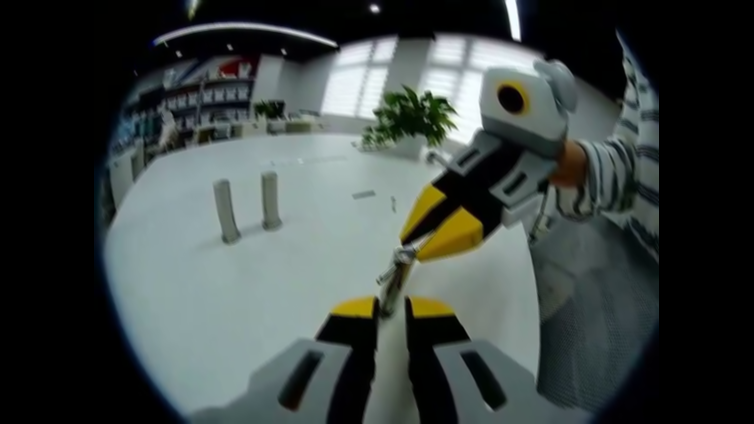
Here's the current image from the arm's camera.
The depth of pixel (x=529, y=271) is 9.3 inches.
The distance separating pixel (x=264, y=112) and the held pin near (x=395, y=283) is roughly 137.5 inches.
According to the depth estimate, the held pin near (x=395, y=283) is 4.7 inches from the camera.
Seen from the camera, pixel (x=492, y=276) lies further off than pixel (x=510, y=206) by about 4.2 inches.
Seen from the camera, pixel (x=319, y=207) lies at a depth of 10.4 inches.
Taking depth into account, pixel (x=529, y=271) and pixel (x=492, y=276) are 3.8 inches apart.
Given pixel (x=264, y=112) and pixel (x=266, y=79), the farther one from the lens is pixel (x=266, y=79).
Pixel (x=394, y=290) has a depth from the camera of 4.9 inches.
